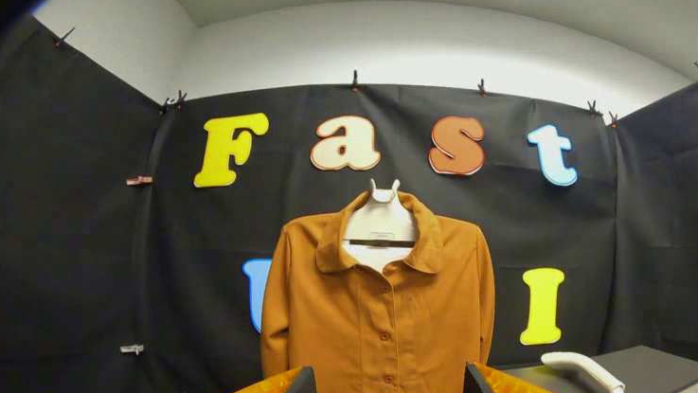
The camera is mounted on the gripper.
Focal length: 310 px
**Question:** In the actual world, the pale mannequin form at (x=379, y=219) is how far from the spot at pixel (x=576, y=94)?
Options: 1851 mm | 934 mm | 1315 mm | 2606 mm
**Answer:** 1315 mm

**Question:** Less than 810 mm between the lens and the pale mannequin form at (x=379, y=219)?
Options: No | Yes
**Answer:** Yes

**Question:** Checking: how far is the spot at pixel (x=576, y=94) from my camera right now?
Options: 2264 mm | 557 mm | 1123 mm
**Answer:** 1123 mm

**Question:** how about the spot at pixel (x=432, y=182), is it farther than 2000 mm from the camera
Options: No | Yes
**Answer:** No

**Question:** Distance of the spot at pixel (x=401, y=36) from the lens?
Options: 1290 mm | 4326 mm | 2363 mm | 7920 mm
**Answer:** 1290 mm

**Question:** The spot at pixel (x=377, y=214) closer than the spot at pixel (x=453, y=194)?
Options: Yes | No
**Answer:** Yes

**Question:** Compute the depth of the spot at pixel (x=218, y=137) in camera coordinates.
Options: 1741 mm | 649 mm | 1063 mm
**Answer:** 1063 mm

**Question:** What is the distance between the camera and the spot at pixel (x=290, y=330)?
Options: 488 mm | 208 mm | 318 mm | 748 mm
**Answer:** 488 mm

